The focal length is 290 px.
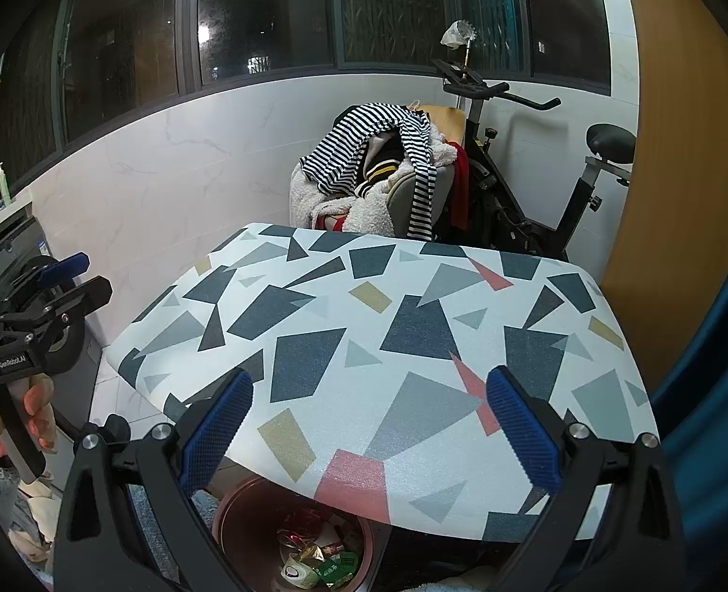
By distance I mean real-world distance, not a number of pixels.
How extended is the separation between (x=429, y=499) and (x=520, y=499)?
0.102m

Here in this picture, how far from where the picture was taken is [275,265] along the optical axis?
0.649 m

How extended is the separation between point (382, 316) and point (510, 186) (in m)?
1.234

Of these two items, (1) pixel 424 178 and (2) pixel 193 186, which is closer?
(1) pixel 424 178

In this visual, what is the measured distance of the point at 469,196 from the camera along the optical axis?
3.663ft

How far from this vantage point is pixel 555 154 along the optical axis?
3.205 feet

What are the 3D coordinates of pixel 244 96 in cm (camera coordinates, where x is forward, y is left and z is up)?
(93.7, 50.7, 82.6)

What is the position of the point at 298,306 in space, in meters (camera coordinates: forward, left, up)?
(0.526, 0.119, -0.020)

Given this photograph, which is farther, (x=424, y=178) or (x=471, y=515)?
(x=424, y=178)

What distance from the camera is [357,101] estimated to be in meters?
1.154

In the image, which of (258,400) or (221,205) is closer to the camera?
(258,400)

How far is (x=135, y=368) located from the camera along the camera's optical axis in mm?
406

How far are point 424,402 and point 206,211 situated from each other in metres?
1.227

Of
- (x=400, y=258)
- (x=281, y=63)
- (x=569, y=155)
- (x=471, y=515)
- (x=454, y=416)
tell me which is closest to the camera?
(x=471, y=515)

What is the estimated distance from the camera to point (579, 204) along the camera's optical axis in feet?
2.472

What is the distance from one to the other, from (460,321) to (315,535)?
0.509 metres

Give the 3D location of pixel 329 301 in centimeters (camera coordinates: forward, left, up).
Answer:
(53.1, 6.3, -1.1)

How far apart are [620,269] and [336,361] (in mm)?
629

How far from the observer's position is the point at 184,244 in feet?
3.816

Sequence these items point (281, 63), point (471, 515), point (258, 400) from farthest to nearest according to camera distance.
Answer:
1. point (281, 63)
2. point (258, 400)
3. point (471, 515)

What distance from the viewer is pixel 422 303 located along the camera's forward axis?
0.506 metres

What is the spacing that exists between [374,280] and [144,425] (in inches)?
41.07

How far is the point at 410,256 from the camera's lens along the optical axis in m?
0.641
